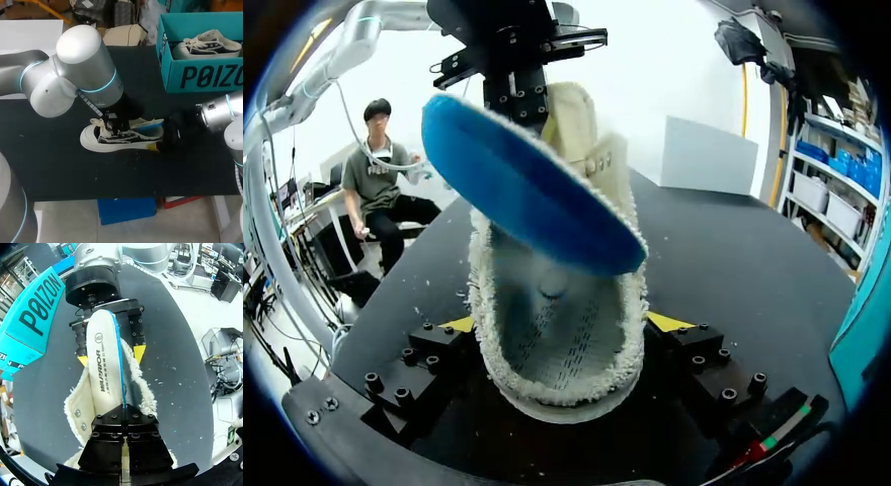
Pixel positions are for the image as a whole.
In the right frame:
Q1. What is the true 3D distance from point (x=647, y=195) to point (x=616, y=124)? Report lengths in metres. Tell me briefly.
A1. Close to 1.370 m.

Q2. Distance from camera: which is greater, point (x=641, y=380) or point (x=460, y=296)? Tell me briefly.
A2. Point (x=460, y=296) is further.

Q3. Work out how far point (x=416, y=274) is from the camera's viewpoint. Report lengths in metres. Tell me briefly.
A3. 0.157 m or so.

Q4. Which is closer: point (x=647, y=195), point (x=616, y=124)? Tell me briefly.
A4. Going with point (x=647, y=195).

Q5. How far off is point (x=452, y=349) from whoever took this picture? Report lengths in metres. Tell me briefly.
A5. 0.067 m or so.

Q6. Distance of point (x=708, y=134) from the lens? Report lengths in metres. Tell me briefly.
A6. Looks like 0.324 m.

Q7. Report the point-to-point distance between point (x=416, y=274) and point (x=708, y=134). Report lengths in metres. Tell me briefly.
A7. Estimated: 0.513 m.

